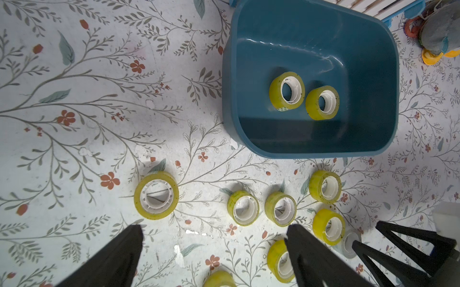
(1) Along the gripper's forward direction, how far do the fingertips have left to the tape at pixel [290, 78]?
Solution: roughly 17.9 centimetres
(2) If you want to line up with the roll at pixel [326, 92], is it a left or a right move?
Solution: right
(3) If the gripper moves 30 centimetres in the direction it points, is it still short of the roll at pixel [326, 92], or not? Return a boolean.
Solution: false
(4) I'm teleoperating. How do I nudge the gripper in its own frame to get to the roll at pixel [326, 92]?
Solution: 16.8 centimetres right, then 4.0 centimetres up, then 19.4 centimetres forward
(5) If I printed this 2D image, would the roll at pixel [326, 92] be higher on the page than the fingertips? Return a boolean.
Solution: true
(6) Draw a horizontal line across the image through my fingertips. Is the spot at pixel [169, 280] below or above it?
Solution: below
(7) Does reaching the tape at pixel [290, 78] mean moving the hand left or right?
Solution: right
